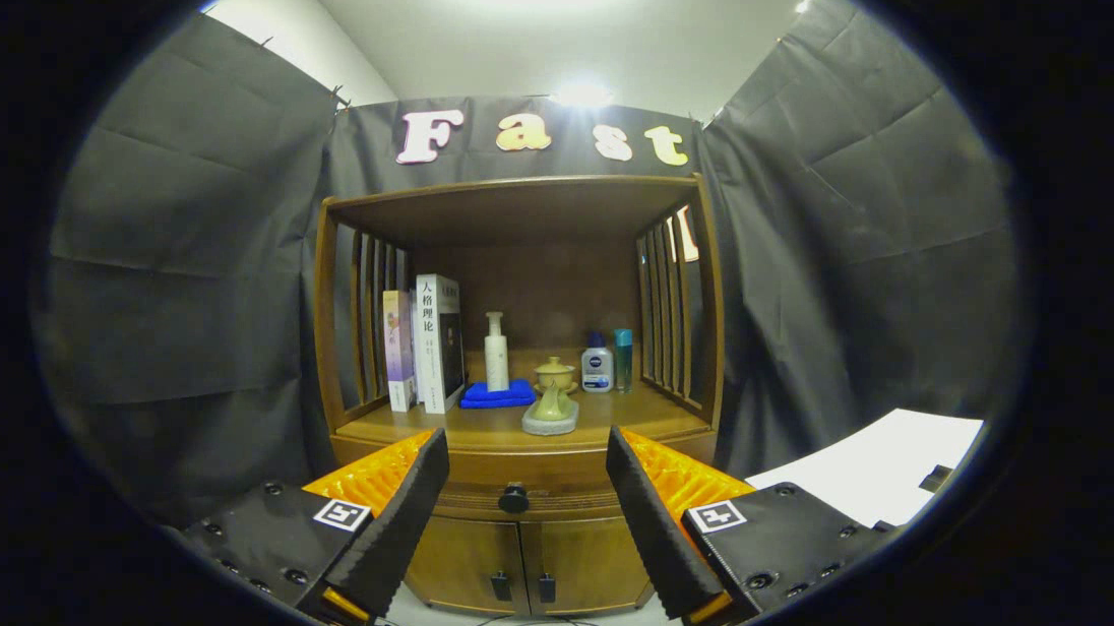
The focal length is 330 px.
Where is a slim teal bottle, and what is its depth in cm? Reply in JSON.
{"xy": [621, 332], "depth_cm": 61.4}
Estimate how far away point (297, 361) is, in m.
0.795
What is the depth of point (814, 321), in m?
0.779
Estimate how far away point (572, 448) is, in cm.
37.2
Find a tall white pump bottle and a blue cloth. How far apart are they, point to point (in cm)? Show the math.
Tall white pump bottle: at (494, 342), depth ≈ 62.8 cm
Blue cloth: at (516, 396), depth ≈ 56.7 cm
Offset across the image ≈ 11.2 cm
Depth offset = 62.8 − 56.7 = 6.1 cm
Distance = √(offset across the image² + depth offset²) = √(11.2² + 6.1²) = 12.8 cm
